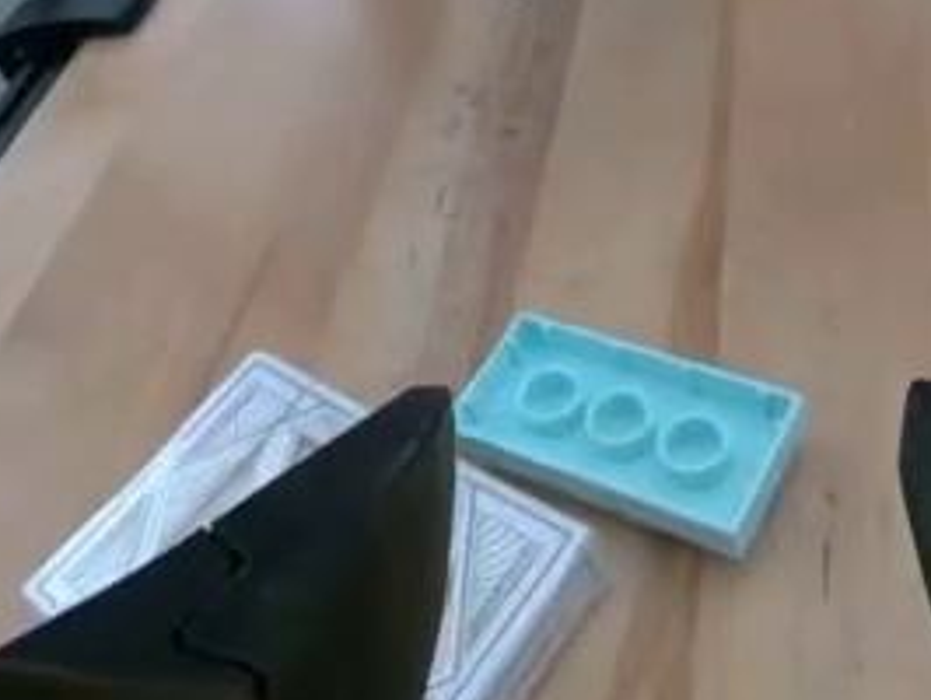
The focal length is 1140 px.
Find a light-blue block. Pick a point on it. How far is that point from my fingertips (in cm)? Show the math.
Where the fingertips would meet: pixel (674, 429), depth ≈ 10.9 cm
Light-blue block: pixel (631, 428), depth ≈ 22.1 cm
Forward = object depth - fingertip depth = 22.1 - 10.9 = 11.2 cm
Right of the fingertips ≈ 0.3 cm
Down from the fingertips ≈ 1.9 cm
Total distance = √(forward² + right² + down²) = √(11.2² + 0.3² + 1.9²) = 11.4 cm
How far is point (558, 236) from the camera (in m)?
0.275
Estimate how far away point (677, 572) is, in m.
0.206
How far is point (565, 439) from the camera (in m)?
0.221
